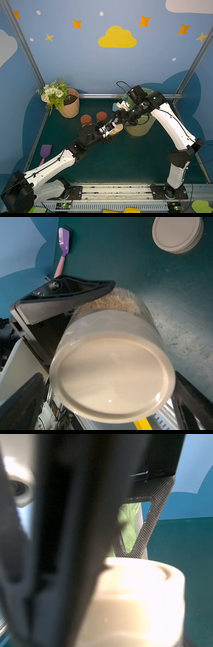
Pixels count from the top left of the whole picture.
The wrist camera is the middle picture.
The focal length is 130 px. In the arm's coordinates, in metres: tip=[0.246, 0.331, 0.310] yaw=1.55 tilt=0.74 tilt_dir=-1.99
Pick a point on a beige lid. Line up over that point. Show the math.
Beige lid: pixel (112, 376)
Going straight down, the gripper lands at: (103, 380)
Offset right in the image ≈ 0.009 m
Offset up in the image ≈ 0.009 m
Image right, in the arm's axes = (cos(yaw), sin(yaw)) = (cos(1.55), sin(1.55)) = (0.021, 1.000)
Image up, in the arm's axes = (-sin(yaw), cos(yaw)) = (-1.000, 0.021)
Move = offset right * image right + offset up * image up = 0.009 * (0.021, 1.000) + 0.009 * (-1.000, 0.021) = (-0.009, 0.009) m
New position = tip + move = (0.246, 0.331) + (-0.009, 0.009) = (0.237, 0.340) m
Distance to move = sqrt((-0.009)^2 + 0.009^2) = 0.013 m
Lined up before the move (within 0.02 m)? 0.013 < 0.02, so yes
